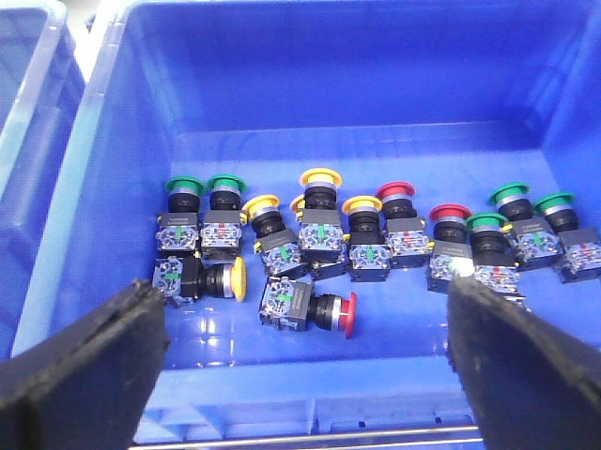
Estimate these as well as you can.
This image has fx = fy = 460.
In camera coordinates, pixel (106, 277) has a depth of 0.31 meters.
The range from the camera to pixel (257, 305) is 0.40 meters.
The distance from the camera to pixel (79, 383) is 0.07 meters.
